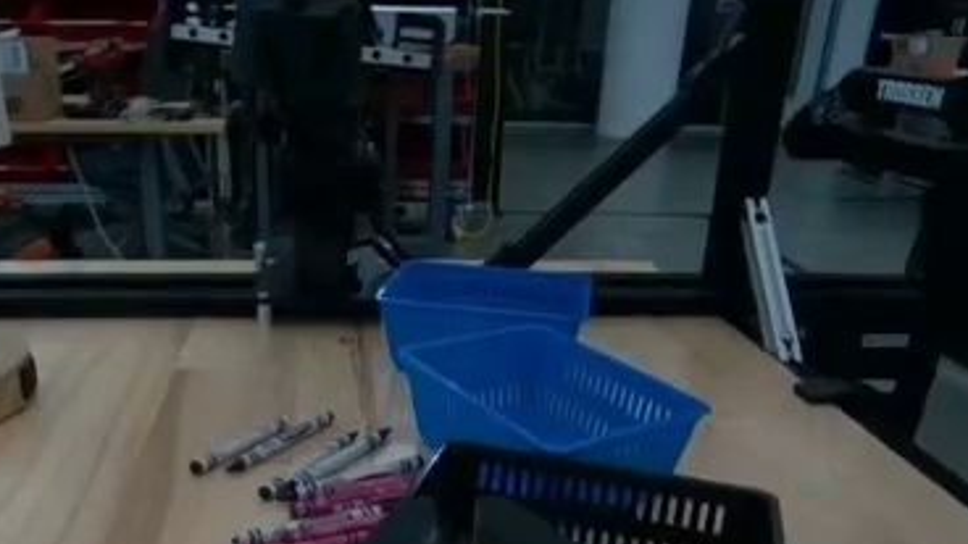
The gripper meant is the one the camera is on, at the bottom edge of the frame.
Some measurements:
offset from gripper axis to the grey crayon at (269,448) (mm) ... 82 to the left; 156 down
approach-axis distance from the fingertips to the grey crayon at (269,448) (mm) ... 383
